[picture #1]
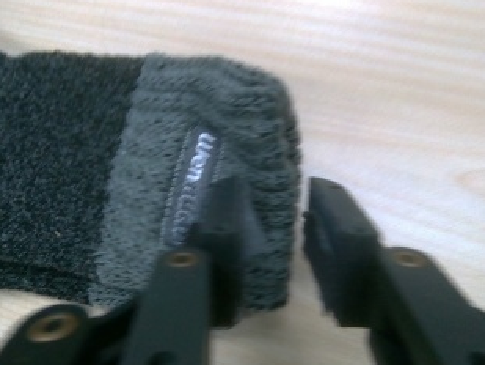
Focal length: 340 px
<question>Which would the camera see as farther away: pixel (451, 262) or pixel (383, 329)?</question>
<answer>pixel (451, 262)</answer>
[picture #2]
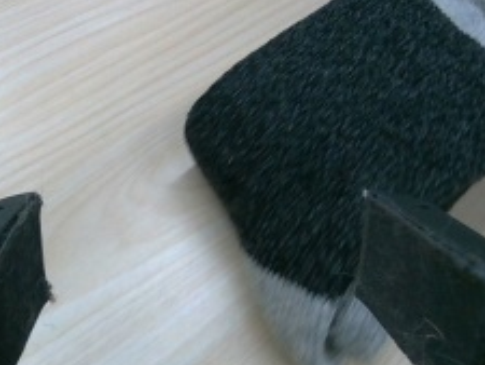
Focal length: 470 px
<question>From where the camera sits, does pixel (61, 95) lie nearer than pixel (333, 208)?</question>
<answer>no</answer>
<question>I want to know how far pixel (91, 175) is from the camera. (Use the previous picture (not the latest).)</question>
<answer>12.5 cm</answer>
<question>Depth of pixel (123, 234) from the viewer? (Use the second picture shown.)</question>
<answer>19.2 cm</answer>
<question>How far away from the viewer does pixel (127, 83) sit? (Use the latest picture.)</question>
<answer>24.3 cm</answer>
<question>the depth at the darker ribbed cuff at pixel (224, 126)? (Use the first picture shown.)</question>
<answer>10.5 cm</answer>
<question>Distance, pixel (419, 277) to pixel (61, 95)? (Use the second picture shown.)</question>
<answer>19.9 cm</answer>
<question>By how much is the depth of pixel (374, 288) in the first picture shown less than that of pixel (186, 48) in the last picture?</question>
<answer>19.4 cm</answer>
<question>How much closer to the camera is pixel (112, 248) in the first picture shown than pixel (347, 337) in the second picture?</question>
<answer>5.0 cm</answer>
